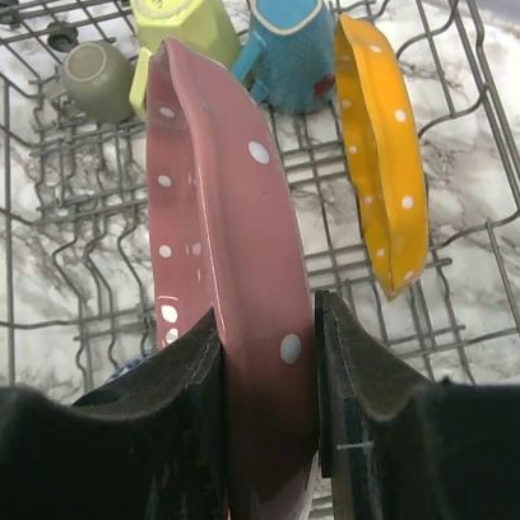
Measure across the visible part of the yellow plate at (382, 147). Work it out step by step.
Real size ≈ 16.4 cm
Edges: (363, 22), (403, 290)
Apparent size = √((403 − 363)² + (290 − 22)²) = 271 px
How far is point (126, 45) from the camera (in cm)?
51.8
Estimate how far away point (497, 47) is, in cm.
47.8
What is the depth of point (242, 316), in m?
0.108
